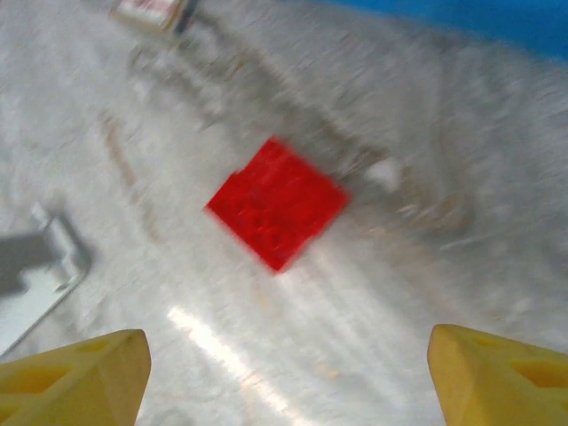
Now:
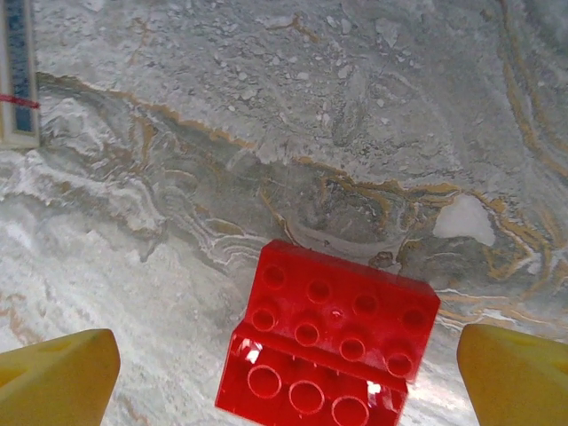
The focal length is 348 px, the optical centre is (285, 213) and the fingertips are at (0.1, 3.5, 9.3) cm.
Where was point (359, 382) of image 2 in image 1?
[284, 225]
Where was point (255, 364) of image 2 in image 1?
[235, 194]
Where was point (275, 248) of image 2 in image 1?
[278, 140]
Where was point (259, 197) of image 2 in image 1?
[284, 118]
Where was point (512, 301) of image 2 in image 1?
[391, 227]
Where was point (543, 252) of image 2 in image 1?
[419, 206]
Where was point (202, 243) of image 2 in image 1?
[240, 131]
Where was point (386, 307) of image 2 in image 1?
[319, 190]
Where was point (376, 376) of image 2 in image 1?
[294, 224]
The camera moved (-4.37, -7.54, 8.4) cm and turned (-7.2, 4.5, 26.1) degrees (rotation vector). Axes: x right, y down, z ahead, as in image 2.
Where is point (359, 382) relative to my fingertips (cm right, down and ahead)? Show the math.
In image 1: (284, 225)
Lens distortion: small
Without the rotation = (284, 225) rotated by (7.2, -4.5, -26.1) degrees = (253, 188)
Shift in y = 188 − 382 = -194 px
Pixels from centre = 188 − 213 = -25 px
Depth = (focal length × move down − pixels from centre × move ahead) / shift = (348 × (-7.54) − (-25) × 8.4) / (-194) = (-2623.92 − (-210)) / (-194) = -2413.92 / (-194) = 12.4 cm
Right of the camera = (x − centre x) × depth / focal length = (359 − 285) × 12.4 / 348 = 2.6 cm
Down from the camera = (y − centre y) × depth / focal length = (382 − 213) × 12.4 / 348 = 6.0 cm
Offset = (right, down, depth) − fingertips = (2.6, 6.0, 12.4) − (0.1, 3.5, 9.3) = (2.5, 2.5, 3.1) cm
Is that point where the fingertips would close? no
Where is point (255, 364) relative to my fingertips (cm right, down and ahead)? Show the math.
In image 1: (235, 194)
Lens distortion: small
Without the rotation = (235, 194) rotated by (7.2, -4.5, -26.1) degrees = (194, 181)
Shift in y = 181 − 364 = -183 px
Pixels from centre = 181 − 213 = -32 px
Depth = (focal length × move down − pixels from centre × move ahead) / shift = (348 × (-7.54) − (-32) × 8.4) / (-183) = (-2623.92 − (-268.8)) / (-183) = -2355.12 / (-183) = 12.9 cm
Right of the camera = (x − centre x) × depth / focal length = (255 − 285) × 12.9 / 348 = -1.1 cm
Down from the camera = (y − centre y) × depth / focal length = (364 − 213) × 12.9 / 348 = 5.6 cm
Offset = (right, down, depth) − fingertips = (-1.1, 5.6, 12.9) − (0.1, 3.5, 9.3) = (-1.2, 2.1, 3.6) cm
Is that point where the fingertips would close? no
